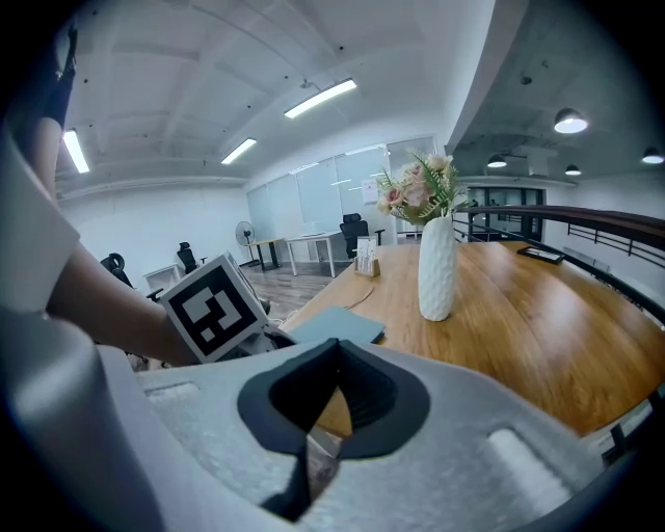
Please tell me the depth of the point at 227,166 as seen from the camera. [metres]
3.90 m
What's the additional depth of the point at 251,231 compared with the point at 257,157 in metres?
0.92 m
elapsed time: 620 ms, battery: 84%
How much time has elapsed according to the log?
620 ms
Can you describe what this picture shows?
A wide-angle view from a gripper shows a wooden table with a white vase of flowers in a bright office, with desks and chairs in the background and an arm beside a black-and-white square marker on the left.
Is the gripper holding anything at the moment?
I can't see it clearly holding anything.
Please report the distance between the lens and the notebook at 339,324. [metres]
0.32 m
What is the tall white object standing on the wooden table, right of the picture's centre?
A textured white vase
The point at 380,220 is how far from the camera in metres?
3.08 m
